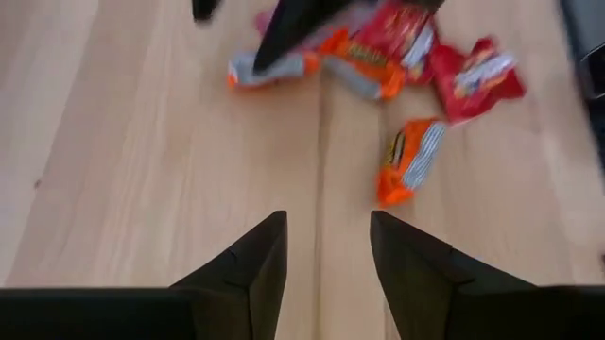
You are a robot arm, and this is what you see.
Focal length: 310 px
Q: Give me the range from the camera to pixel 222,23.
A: 0.256 m
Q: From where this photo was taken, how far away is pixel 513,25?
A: 0.286 m
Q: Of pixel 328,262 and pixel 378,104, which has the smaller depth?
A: pixel 328,262
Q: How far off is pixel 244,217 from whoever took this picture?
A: 0.209 m
